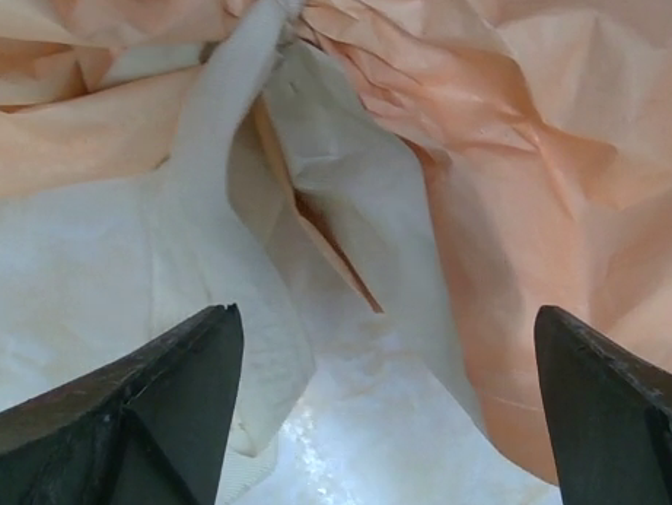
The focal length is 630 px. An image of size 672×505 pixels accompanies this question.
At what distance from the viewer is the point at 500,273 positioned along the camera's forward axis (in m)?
0.16

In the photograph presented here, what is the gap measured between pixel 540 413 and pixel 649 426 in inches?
3.25

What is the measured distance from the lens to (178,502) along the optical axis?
0.11 meters

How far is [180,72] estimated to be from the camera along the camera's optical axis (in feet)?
0.53

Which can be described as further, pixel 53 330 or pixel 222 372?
pixel 53 330

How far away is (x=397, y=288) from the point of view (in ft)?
0.53

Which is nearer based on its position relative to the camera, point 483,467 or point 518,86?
point 518,86

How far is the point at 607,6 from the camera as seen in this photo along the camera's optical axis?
144mm

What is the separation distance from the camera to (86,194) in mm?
211

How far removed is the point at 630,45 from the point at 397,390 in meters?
0.13

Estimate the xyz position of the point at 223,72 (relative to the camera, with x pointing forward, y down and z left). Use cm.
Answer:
(15.5, -4.4, 2.7)

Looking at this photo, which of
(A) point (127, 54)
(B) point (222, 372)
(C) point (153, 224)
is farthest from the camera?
(C) point (153, 224)

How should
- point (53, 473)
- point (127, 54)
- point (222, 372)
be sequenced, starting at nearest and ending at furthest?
point (53, 473), point (222, 372), point (127, 54)

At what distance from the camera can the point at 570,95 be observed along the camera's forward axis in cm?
15.0

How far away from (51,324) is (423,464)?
0.432 ft

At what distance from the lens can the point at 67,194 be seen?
0.21 meters

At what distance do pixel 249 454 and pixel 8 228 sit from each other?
0.349ft

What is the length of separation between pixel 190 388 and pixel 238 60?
80 mm

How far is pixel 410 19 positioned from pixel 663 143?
72mm

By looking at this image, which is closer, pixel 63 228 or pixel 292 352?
pixel 292 352

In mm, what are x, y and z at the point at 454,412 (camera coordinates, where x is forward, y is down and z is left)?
(213, 54, -40)

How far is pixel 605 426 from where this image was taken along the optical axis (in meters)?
0.10

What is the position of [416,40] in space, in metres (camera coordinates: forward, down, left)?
(0.153, -0.052, -0.020)
